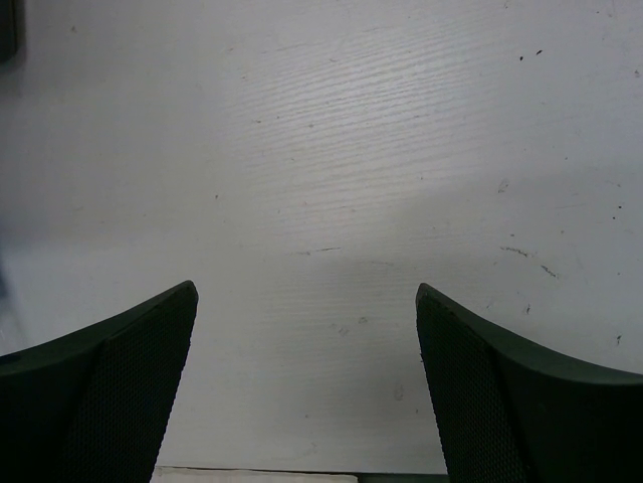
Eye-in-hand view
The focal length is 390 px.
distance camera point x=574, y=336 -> Around 23 cm
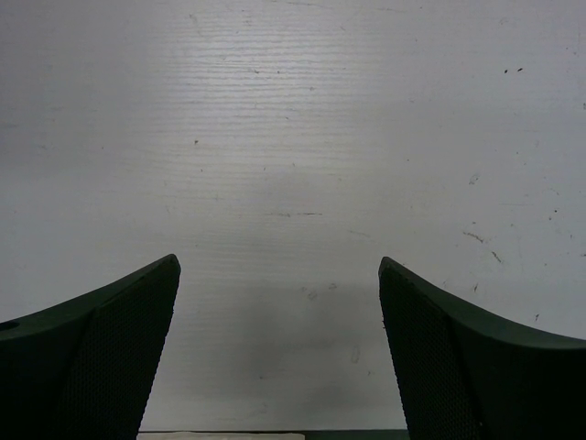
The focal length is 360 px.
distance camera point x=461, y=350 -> Around 8 cm
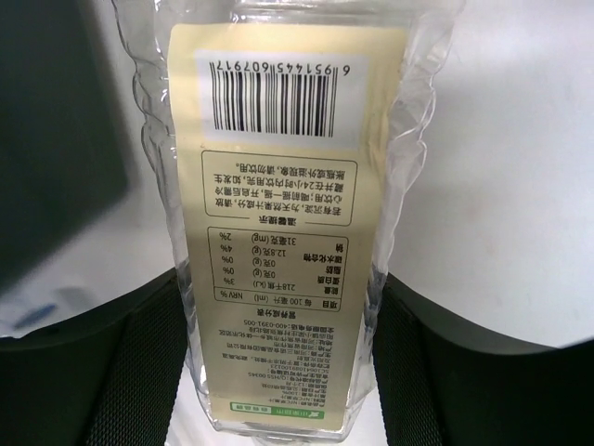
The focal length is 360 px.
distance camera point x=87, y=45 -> Around 16 cm
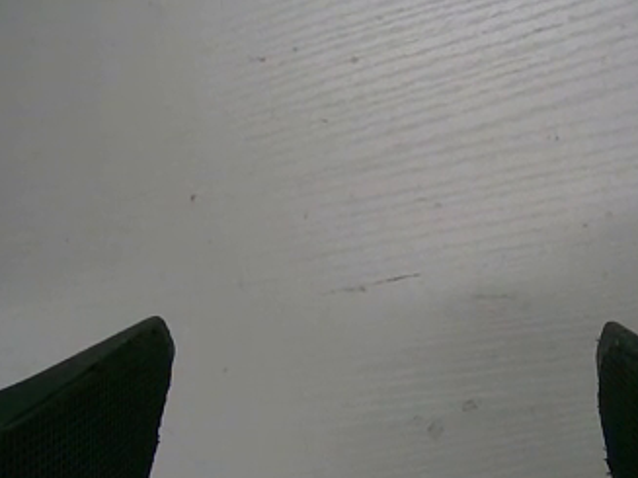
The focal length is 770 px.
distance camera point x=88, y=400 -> Around 12 cm
